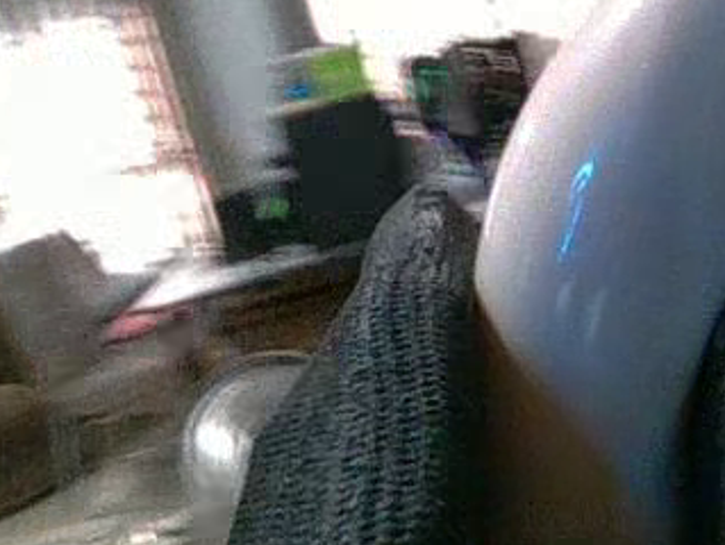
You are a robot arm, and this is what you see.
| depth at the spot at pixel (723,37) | 0.067 metres. |
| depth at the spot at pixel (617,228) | 0.069 metres. |
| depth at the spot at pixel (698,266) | 0.069 metres. |
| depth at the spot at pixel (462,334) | 0.076 metres. |
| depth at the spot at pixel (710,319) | 0.070 metres. |
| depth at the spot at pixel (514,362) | 0.075 metres. |
